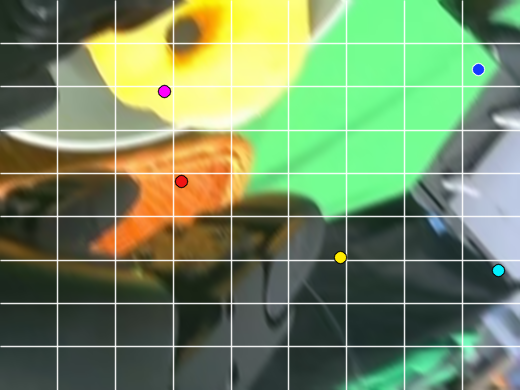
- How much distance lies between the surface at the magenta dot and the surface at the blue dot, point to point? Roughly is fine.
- Roughly 44 cm
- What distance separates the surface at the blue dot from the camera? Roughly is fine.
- Roughly 64 cm
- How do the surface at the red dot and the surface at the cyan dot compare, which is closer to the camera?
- The surface at the red dot
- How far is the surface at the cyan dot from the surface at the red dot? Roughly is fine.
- Roughly 98 cm
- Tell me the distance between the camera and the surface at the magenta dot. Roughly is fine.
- Roughly 28 cm
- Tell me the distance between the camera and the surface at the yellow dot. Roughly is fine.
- Roughly 116 cm
